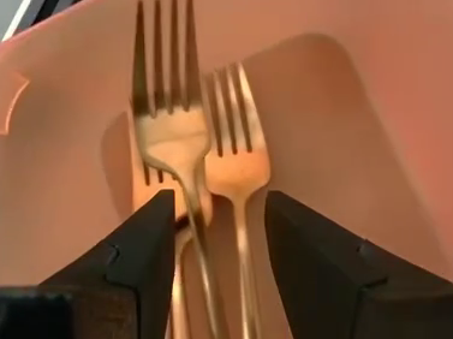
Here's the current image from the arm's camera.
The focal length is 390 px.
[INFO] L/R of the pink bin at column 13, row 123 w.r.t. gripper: left
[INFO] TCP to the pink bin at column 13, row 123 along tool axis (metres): 0.03
